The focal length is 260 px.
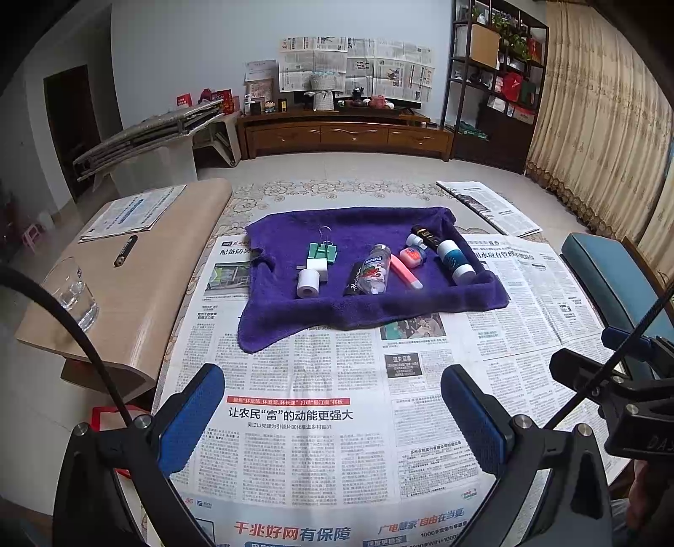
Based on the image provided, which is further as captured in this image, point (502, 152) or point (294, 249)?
point (502, 152)

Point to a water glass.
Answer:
[78, 295]

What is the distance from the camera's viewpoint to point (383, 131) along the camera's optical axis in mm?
1823

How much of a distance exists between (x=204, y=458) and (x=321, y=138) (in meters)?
2.194

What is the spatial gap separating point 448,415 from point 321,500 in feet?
0.532

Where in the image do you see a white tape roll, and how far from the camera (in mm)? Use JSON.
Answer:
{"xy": [308, 283], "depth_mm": 334}

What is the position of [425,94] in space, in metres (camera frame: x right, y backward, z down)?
(0.806, -1.660, -1.737)

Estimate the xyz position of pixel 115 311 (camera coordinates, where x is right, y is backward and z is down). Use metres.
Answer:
(-0.312, -0.275, 0.026)

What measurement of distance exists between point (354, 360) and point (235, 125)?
2170mm

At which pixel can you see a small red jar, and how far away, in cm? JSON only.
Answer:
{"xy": [413, 257], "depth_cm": 38.2}

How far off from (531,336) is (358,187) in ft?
1.624

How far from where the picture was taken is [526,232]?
0.497 m

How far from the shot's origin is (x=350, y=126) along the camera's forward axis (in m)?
1.795

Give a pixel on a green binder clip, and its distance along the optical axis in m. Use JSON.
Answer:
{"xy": [323, 253], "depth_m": 0.395}

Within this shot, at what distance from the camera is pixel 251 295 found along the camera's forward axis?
12.58 inches

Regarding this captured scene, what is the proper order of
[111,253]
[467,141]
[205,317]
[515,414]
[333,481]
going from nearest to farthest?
1. [333,481]
2. [515,414]
3. [205,317]
4. [111,253]
5. [467,141]

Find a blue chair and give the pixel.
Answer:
(611,278)

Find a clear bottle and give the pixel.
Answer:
(376,269)

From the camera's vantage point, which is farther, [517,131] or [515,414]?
[517,131]

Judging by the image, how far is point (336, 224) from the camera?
0.454 meters

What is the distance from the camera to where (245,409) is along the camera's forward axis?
0.819ft

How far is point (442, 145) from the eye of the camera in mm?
1901

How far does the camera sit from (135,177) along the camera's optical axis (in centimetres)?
112.1
